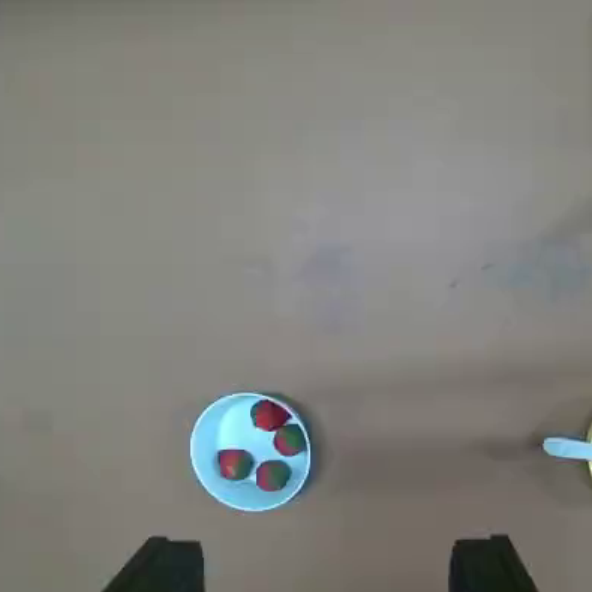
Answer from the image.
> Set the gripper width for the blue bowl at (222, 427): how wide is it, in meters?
~0.116 m
